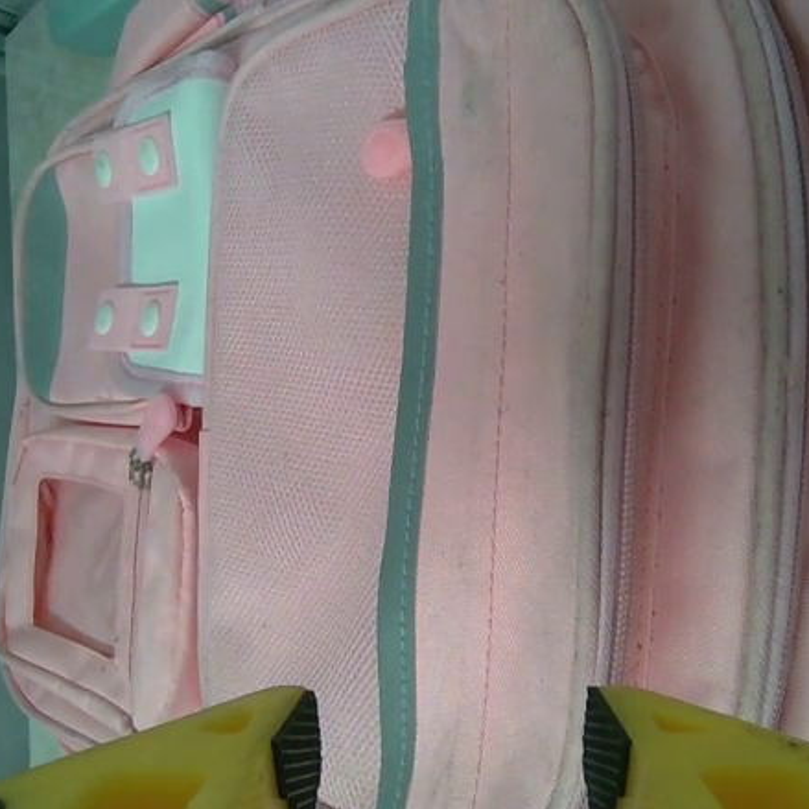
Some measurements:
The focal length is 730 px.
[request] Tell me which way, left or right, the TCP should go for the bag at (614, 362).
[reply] right
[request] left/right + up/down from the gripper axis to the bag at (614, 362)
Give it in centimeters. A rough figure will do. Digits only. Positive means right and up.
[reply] [3, 3]
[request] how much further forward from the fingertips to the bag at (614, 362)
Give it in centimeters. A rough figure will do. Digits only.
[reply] 7
